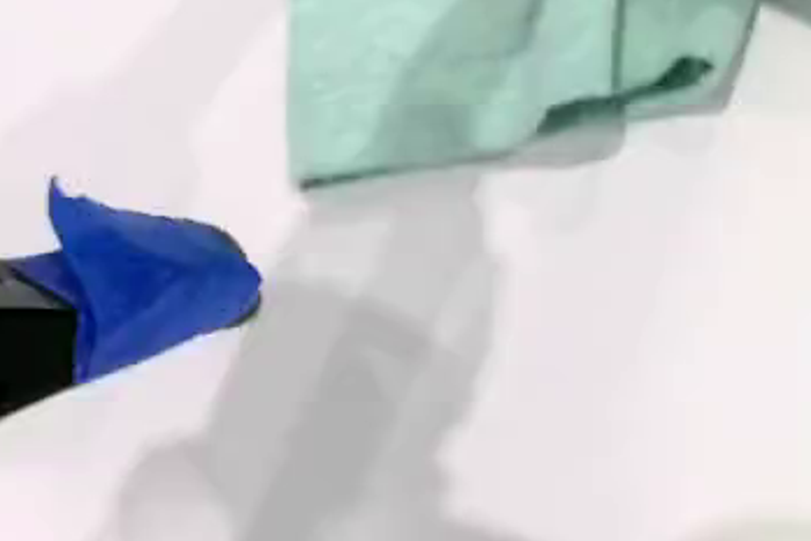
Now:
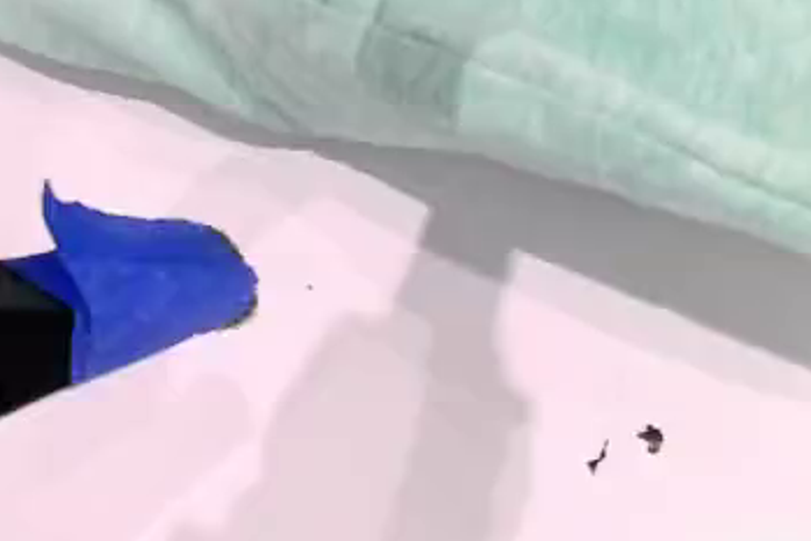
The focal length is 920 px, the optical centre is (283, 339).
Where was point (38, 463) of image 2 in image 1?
[797, 495]
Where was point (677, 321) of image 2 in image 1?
out of view
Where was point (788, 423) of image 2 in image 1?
out of view
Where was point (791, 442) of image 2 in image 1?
out of view
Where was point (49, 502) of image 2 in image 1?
out of view
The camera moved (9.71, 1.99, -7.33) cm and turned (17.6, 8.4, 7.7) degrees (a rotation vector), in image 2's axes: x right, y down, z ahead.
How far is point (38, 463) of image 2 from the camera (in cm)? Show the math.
Same point in image 1: (797, 495)
Lens distortion: small
With the camera's turn undone = (797, 495) rotated by (-17.6, -8.4, -7.7) degrees = (704, 721)
Shift in x = 704 − 38 = 666 px
Pixels from centre = 704 − 283 = 421 px
Depth = (focal length × move right − pixels from centre × move ahead) ÷ shift = (920 × 9.71 − 421 × (-7.33)) ÷ 666 = (8933.2 − (-3085.93)) ÷ 666 = 12019.13 ÷ 666 = 18.0 cm
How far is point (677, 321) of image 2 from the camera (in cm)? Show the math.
Same point in image 1: out of view, so can't triangulate
Depth by eye ≈ 13.0 cm
